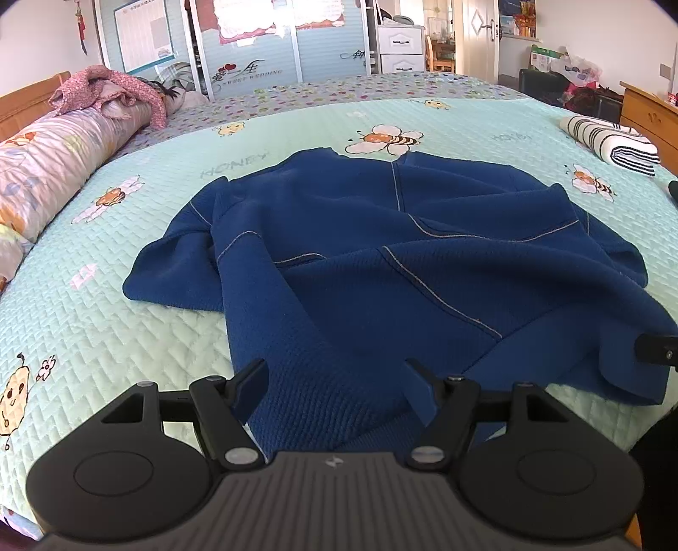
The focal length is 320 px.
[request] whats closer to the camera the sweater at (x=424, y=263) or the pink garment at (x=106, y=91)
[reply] The sweater
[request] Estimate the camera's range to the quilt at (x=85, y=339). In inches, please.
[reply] 10 in
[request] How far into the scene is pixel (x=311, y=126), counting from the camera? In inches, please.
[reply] 25 in
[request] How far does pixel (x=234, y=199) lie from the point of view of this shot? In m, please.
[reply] 0.35 m
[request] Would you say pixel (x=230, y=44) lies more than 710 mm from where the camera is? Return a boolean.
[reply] True
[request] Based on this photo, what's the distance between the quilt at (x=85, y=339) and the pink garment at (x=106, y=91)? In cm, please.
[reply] 104 cm
